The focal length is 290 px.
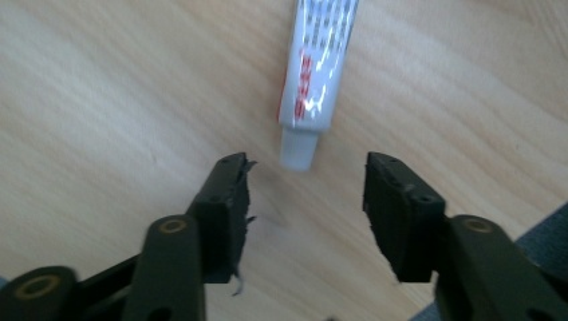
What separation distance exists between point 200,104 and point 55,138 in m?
0.066

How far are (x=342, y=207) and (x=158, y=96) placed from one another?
0.321 ft

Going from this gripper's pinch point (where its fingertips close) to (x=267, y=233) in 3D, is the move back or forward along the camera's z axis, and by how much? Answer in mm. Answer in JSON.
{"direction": "forward", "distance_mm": 35}

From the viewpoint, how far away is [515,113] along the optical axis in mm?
129

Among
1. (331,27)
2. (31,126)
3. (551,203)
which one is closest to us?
(331,27)

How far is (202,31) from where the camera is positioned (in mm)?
113

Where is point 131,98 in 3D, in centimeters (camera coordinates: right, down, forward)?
(-6.3, -2.6, 12.1)

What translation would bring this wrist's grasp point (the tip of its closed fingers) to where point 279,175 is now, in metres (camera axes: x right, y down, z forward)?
(-0.011, 0.001, 0.024)

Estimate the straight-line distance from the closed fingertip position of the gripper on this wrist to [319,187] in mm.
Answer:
29

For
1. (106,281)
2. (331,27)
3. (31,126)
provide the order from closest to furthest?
(106,281) < (331,27) < (31,126)

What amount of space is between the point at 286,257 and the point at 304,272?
1.4 centimetres

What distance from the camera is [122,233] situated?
145mm

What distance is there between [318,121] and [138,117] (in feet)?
0.252

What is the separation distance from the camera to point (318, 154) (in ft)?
0.436

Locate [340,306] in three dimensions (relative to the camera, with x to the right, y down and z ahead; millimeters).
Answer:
(33, 85, 167)

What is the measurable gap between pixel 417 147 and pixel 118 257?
158mm

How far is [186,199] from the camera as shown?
0.456 feet

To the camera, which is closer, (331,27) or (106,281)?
(106,281)

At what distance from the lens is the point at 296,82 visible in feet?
0.336

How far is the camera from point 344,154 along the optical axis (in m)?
0.133

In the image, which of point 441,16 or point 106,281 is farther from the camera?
point 441,16

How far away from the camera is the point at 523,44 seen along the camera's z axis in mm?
118

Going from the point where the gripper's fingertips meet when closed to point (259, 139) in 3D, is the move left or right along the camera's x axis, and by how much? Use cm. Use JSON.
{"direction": "left", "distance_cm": 2.0}

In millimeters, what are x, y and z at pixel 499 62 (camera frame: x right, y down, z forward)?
(90, -41, 120)

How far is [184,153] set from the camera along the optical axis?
13.1 cm

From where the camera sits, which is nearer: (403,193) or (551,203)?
(403,193)

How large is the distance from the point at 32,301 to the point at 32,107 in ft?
0.349
